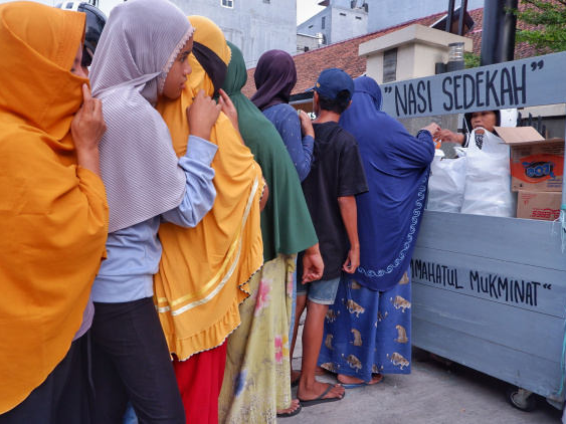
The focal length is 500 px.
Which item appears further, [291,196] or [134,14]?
[291,196]

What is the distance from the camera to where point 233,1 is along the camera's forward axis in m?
22.7

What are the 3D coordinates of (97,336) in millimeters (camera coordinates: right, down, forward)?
(-575, 384, 1523)

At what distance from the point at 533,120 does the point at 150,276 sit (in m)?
5.49

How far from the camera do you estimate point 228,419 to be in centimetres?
217

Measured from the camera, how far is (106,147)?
147 cm

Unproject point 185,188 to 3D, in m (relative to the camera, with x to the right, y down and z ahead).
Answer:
(-0.31, -0.07, 1.56)

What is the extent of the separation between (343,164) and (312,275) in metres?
0.64

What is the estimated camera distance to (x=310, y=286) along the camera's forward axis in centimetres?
288

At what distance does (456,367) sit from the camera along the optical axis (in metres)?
3.28

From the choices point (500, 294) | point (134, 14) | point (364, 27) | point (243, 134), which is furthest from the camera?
point (364, 27)

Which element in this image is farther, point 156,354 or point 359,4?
point 359,4

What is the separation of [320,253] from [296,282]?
0.22m

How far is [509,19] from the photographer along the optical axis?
214 inches

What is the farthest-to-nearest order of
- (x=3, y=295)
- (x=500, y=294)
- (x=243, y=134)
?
(x=500, y=294)
(x=243, y=134)
(x=3, y=295)

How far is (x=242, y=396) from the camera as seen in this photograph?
2.18 m

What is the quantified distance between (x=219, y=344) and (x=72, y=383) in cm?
50

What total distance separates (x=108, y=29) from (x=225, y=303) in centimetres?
101

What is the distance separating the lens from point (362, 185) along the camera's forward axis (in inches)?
108

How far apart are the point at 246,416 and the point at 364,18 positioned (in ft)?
94.0

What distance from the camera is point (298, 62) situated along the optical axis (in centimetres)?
1742

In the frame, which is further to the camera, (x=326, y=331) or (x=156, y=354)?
(x=326, y=331)

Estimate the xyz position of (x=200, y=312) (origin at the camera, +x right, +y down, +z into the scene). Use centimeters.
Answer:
(-29, 35, 174)
